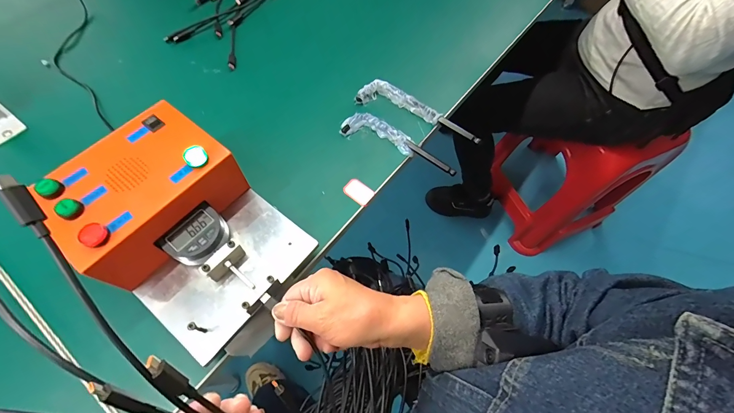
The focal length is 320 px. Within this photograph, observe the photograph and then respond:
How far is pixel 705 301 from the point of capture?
17.2 centimetres

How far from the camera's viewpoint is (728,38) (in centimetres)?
43.4

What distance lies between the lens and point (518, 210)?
1098mm

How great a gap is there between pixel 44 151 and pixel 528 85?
115.1 cm

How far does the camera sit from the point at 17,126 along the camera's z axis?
1.374ft

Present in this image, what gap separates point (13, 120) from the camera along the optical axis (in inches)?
16.53

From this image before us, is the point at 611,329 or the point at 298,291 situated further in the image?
the point at 298,291

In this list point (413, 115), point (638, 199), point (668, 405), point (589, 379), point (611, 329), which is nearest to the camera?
point (668, 405)

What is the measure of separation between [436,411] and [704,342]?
191mm

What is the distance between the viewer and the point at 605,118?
2.353 feet

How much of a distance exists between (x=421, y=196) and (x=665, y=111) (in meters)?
0.701

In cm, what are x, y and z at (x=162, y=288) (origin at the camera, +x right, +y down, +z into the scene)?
(-19.7, 7.8, 30.9)

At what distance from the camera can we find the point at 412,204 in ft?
4.048

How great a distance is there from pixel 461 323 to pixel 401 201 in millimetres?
971

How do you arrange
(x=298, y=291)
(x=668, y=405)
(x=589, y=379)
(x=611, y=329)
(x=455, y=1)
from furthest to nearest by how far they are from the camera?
(x=455, y=1) > (x=298, y=291) > (x=611, y=329) > (x=589, y=379) > (x=668, y=405)

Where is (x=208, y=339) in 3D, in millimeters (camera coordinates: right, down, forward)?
(-144, 122, 293)

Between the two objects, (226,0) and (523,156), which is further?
(523,156)

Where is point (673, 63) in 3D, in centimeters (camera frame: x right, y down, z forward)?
(46.9, -21.9, 49.2)

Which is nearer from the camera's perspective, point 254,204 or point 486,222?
point 254,204

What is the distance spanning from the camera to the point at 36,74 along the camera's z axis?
46.4 centimetres

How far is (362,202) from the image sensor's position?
0.386m

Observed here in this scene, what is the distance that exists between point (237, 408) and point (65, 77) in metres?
0.536

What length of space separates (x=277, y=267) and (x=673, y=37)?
65.5 centimetres
